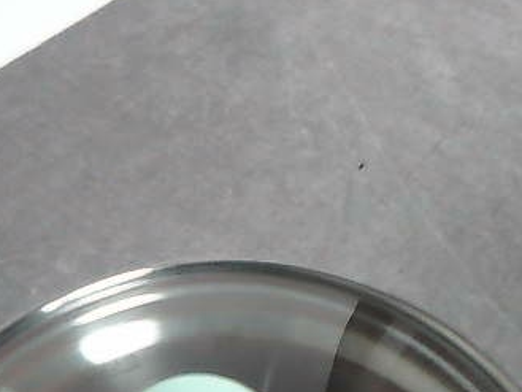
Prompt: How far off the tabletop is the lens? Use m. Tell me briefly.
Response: The lens's height over the tabletop is 0.290 m.

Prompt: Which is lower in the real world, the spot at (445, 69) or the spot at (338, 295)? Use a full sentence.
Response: Of the spot at (445, 69) and the spot at (338, 295), the spot at (445, 69) is lower.

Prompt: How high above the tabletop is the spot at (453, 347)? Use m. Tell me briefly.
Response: The spot at (453, 347) is 0.139 m above the tabletop.

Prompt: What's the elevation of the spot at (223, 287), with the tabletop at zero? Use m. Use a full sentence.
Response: Measured up from the tabletop, the spot at (223, 287) is at 0.138 m.

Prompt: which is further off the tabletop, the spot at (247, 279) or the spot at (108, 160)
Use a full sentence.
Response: Of the spot at (247, 279) and the spot at (108, 160), the spot at (247, 279) is higher.

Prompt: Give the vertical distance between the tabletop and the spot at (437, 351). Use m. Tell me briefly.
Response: The spot at (437, 351) is 0.138 m above the tabletop.

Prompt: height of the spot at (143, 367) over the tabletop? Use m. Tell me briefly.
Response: The spot at (143, 367) is 0.128 m above the tabletop.

